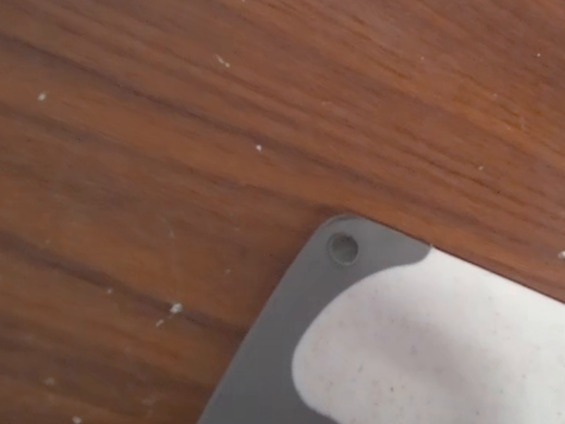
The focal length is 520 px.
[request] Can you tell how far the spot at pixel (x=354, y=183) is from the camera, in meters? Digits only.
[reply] 0.137
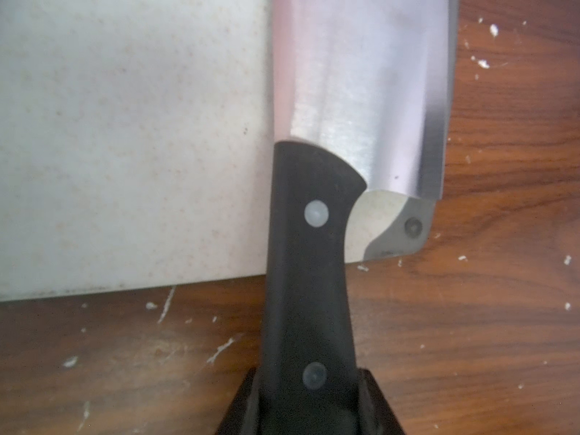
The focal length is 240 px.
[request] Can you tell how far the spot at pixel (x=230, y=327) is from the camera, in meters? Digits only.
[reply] 0.095
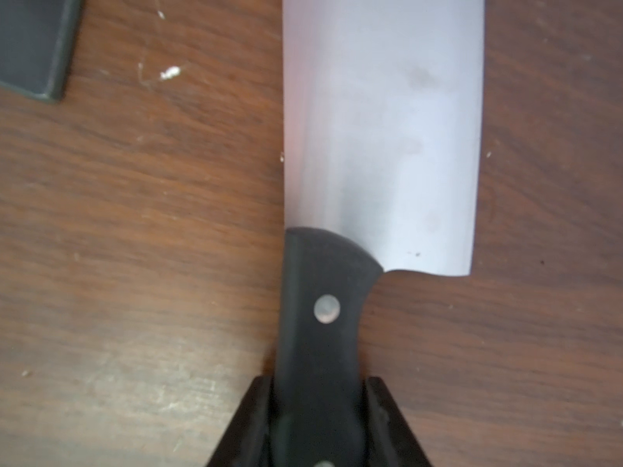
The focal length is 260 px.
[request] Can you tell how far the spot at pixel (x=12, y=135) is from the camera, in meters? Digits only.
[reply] 0.081
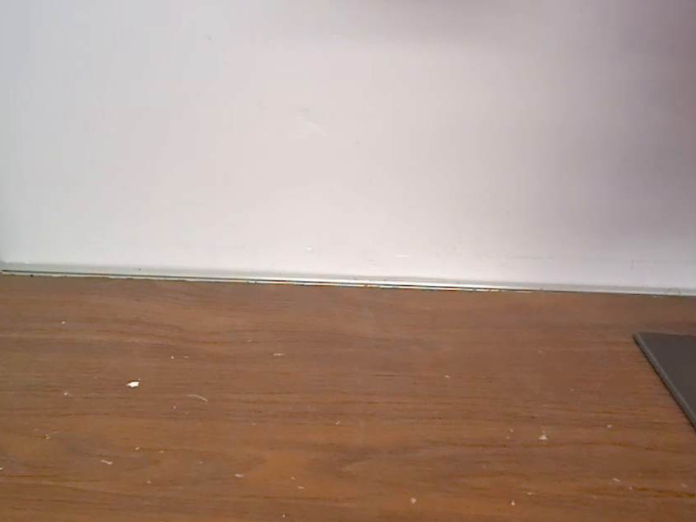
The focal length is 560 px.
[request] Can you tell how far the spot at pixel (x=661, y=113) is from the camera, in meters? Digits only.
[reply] 0.463
